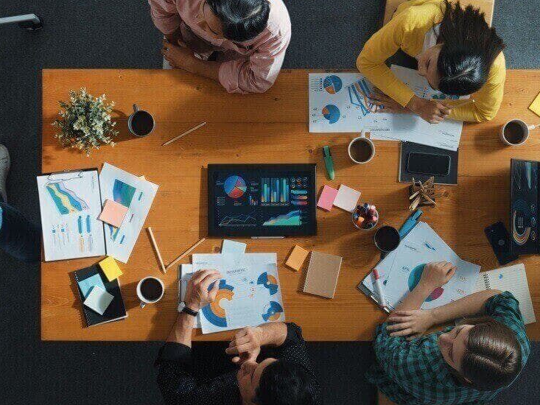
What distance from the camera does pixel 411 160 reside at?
5.55 feet

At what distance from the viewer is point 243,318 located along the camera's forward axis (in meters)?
1.70

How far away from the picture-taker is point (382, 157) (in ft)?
5.59

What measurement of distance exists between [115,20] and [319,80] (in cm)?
132

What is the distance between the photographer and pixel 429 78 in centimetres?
150

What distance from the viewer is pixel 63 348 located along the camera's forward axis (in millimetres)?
2487

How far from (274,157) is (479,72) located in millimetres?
706

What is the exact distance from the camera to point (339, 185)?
171 cm

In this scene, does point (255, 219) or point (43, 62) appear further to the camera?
point (43, 62)

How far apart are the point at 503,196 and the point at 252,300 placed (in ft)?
3.06

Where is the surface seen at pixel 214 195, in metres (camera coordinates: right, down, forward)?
(-0.18, -0.02, 1.72)

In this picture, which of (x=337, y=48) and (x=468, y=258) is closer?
(x=468, y=258)

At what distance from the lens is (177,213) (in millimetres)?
1732

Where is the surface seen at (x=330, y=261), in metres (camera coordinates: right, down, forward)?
(0.21, 0.20, 1.69)

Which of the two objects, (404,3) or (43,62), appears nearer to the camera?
(404,3)

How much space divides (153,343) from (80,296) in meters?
0.82

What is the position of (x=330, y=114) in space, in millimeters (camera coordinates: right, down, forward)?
(210, -303, 1717)

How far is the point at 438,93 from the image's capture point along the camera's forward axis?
168 cm

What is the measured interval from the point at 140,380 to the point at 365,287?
1340 mm

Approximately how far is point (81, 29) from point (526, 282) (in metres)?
2.30

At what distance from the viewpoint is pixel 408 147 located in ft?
5.57
